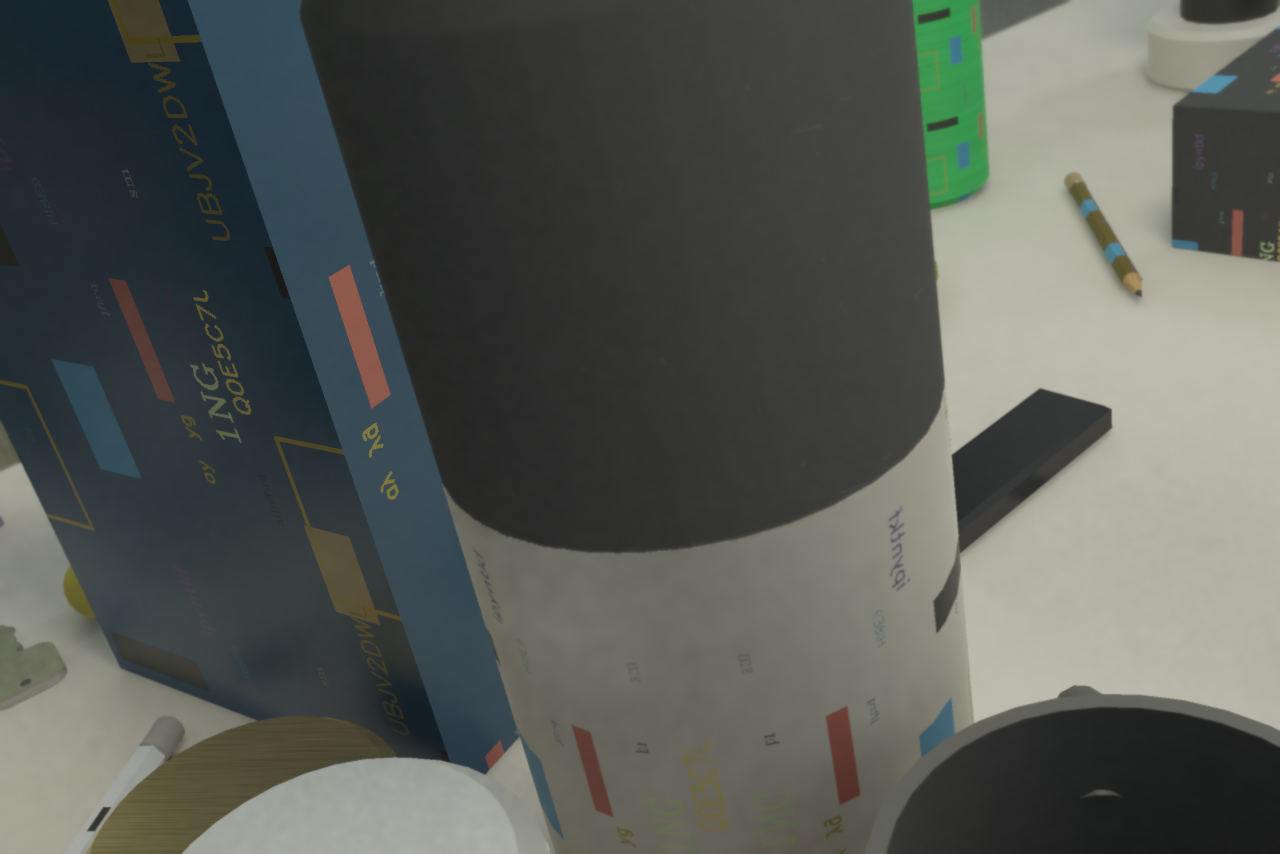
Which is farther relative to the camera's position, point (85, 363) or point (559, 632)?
point (85, 363)

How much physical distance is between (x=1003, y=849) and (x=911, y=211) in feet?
0.352

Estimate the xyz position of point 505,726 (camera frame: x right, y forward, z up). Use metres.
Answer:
(-0.039, 0.392, -0.088)

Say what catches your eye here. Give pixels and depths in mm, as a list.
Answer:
- pencil (1104, 233): 606 mm

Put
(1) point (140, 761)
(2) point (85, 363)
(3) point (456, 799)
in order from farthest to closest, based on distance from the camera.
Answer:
(1) point (140, 761), (2) point (85, 363), (3) point (456, 799)

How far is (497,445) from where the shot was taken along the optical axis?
0.644 feet

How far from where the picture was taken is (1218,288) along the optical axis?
0.559 meters

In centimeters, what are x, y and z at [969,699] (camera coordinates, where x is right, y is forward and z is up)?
(6.1, 25.0, -5.1)

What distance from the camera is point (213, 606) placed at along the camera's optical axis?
404mm

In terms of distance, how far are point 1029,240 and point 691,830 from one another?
1.552ft

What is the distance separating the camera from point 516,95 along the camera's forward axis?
16.3cm

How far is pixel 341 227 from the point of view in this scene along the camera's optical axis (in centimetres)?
31.4

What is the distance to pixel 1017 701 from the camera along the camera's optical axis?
14.71 inches

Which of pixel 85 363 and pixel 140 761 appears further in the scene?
pixel 140 761

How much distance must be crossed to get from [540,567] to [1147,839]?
0.111 metres

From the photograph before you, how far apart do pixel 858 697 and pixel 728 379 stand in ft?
0.210

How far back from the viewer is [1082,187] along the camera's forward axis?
2.154 ft

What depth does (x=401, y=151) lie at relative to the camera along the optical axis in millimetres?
176
